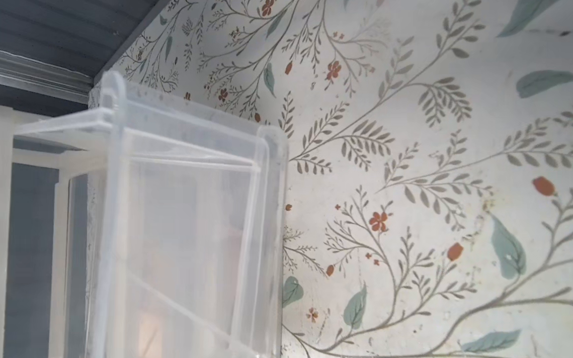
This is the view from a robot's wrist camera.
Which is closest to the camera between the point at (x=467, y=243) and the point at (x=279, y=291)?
The point at (x=467, y=243).

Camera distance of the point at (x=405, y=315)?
About 0.218 m.

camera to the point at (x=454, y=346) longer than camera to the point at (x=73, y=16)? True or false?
False.

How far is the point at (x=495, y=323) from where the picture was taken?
About 0.189 m.

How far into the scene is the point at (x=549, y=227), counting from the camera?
About 0.181 m.

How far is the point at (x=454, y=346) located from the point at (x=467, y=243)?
About 0.055 m.

